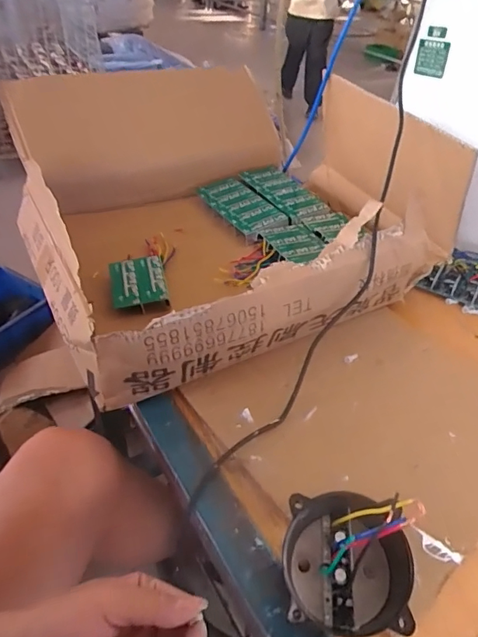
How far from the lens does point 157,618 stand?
0.312 m

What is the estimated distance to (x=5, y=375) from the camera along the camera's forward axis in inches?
58.49

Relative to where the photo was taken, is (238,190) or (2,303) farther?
(2,303)

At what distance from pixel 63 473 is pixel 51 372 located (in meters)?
1.076

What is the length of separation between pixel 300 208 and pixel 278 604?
0.563 metres

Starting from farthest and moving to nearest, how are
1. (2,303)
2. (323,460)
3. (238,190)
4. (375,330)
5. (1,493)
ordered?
1. (2,303)
2. (238,190)
3. (375,330)
4. (323,460)
5. (1,493)

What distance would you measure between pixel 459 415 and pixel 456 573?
173mm

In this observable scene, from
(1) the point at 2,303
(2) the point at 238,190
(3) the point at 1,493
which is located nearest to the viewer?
(3) the point at 1,493

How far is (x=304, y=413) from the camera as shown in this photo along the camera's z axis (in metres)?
0.526

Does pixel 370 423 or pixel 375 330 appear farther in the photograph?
pixel 375 330

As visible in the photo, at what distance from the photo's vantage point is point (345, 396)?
0.549 metres

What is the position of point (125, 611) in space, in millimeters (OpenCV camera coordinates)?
(-75, 192, 312)

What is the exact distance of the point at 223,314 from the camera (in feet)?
1.611

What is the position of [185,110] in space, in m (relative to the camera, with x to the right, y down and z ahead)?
(-0.096, -0.375, 0.811)

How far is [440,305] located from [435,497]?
13.47 inches

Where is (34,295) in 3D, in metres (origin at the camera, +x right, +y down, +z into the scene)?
(-0.732, -0.084, 1.666)

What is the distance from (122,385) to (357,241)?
1.059ft

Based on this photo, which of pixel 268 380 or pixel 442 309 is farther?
pixel 442 309

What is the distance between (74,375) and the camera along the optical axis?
139.1 centimetres

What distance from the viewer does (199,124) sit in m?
0.825

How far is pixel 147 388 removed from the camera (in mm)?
514

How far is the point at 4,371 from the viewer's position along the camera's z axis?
152.2 centimetres

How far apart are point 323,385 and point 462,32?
2.070 feet
